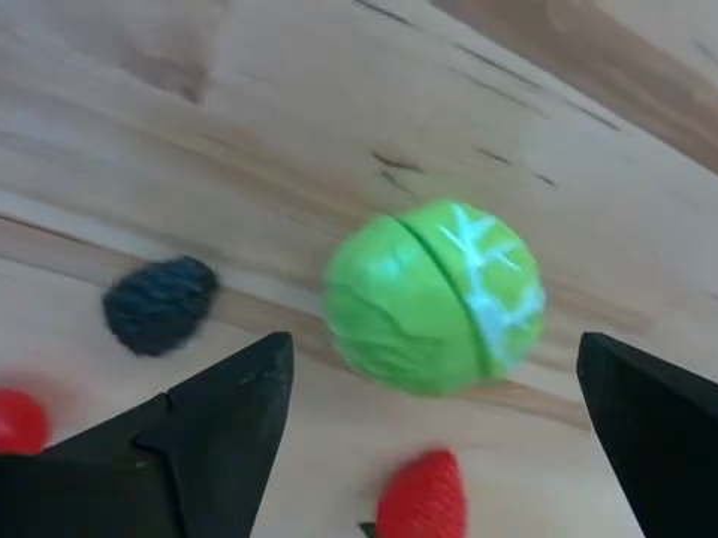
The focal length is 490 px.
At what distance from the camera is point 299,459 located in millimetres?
168

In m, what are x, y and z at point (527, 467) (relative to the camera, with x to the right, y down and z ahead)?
(0.064, 0.076, 0.179)

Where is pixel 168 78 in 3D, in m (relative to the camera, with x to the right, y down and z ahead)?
(-0.043, -0.044, 0.115)

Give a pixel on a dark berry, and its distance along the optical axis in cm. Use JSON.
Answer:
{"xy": [162, 305], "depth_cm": 12.1}

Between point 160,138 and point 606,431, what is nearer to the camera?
point 606,431

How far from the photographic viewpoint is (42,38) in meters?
0.110

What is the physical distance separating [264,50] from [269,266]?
55 mm

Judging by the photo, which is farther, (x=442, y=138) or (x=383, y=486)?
(x=383, y=486)

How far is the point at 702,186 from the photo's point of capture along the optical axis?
0.439 feet

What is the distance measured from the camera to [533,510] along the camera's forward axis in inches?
7.55

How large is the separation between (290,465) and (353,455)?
2.2cm

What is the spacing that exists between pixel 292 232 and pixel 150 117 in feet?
0.140

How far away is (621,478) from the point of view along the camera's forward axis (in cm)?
8.6

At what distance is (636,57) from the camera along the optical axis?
4.62 inches

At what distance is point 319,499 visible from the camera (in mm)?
178

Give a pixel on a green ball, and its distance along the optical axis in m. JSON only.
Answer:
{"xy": [433, 296], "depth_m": 0.100}

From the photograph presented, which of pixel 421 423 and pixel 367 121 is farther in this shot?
pixel 421 423

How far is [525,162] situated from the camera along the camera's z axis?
0.418ft

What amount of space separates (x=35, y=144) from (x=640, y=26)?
0.149 meters
